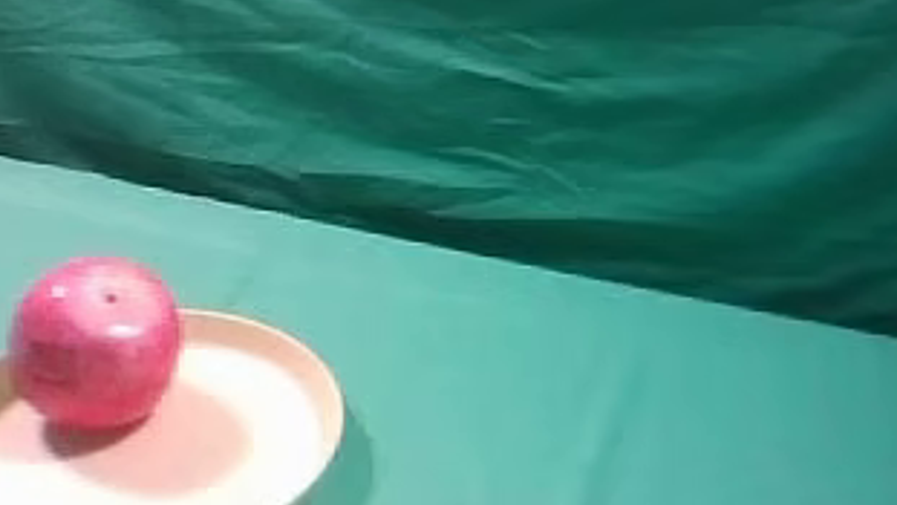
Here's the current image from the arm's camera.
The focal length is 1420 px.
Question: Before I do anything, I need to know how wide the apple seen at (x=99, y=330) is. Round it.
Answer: 0.07 m

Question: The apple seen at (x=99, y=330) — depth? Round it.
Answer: 0.62 m

